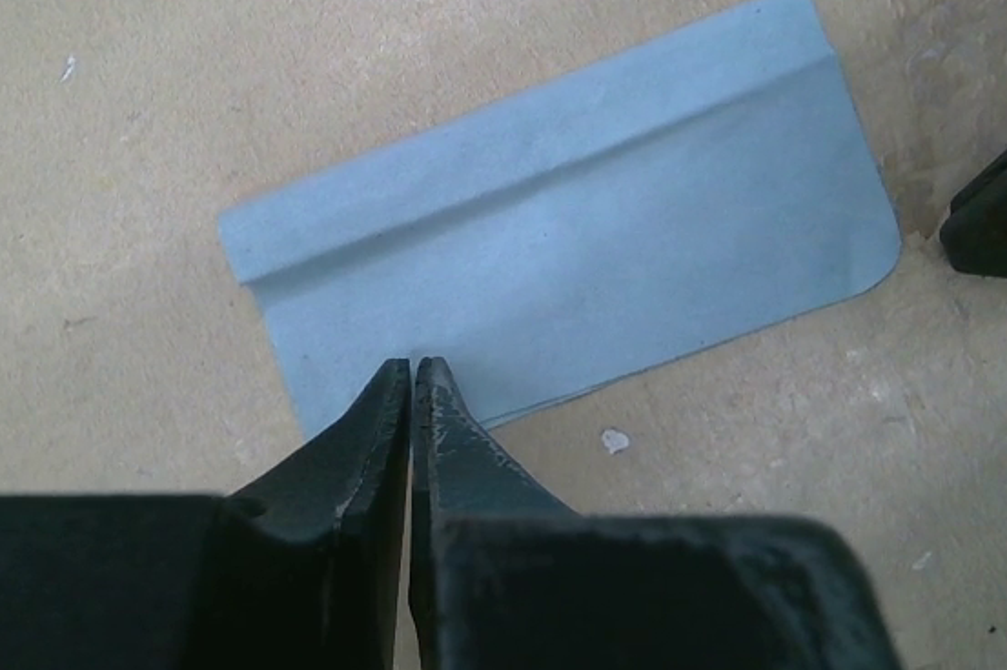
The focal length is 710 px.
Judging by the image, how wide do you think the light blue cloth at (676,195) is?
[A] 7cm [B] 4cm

A

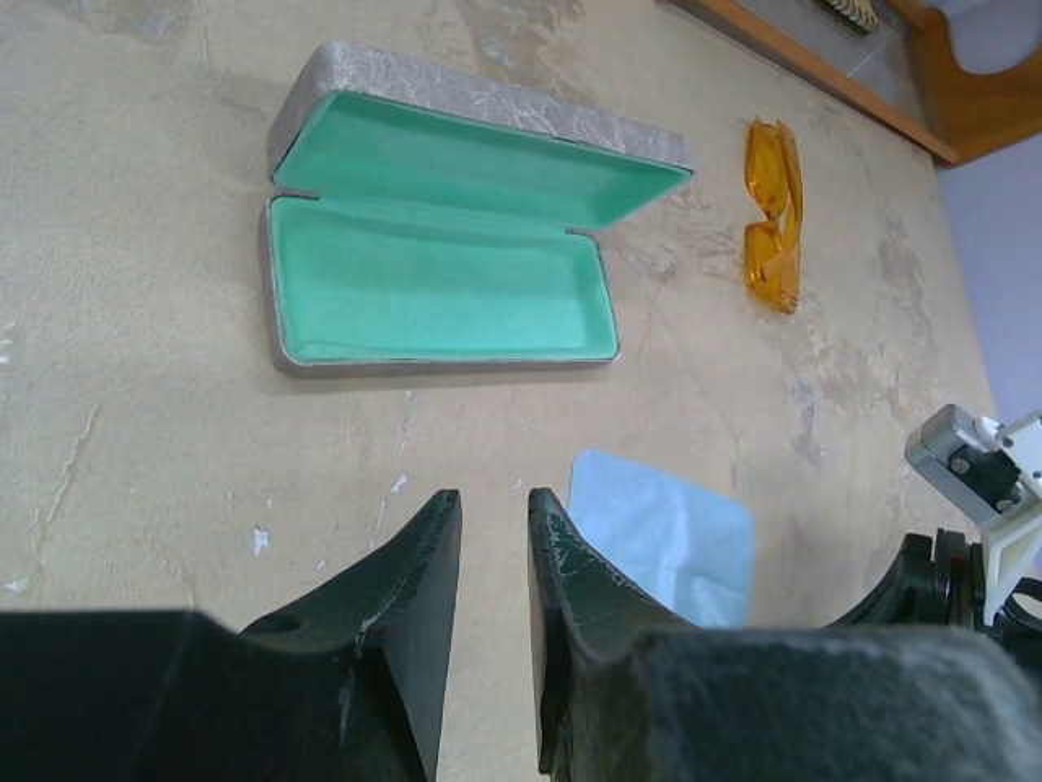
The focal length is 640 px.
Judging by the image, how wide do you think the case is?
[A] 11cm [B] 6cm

A

